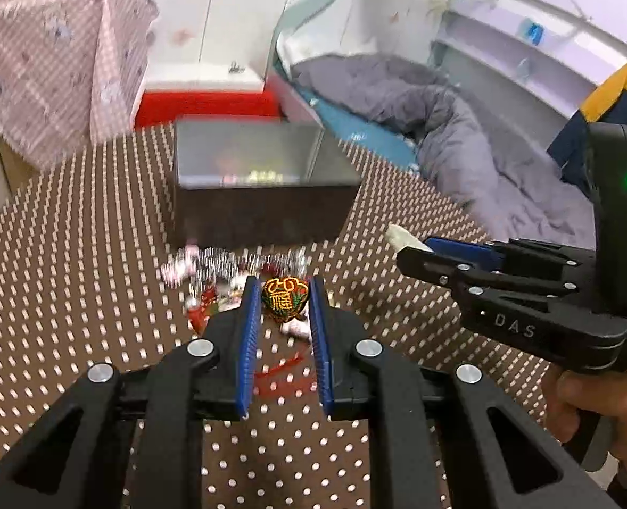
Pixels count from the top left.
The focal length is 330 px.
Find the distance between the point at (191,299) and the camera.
20.7 cm.
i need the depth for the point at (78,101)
68.0 cm.
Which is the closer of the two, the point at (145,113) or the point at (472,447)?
The point at (472,447).
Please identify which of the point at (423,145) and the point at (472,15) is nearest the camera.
The point at (423,145).
